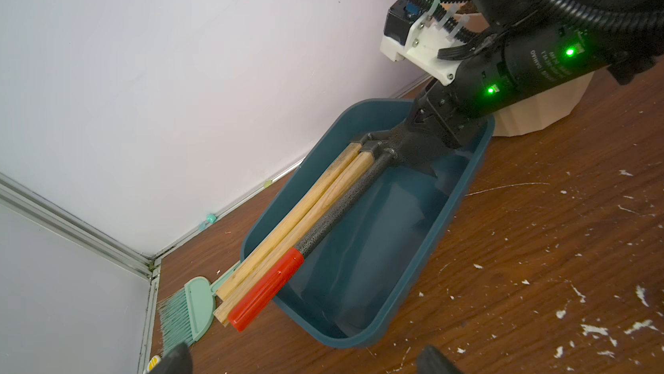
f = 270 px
> Distance from the end of the fingers to the small hoe at column 333, row 218, please. (in millimeters) Format: JSON
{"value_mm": 273}
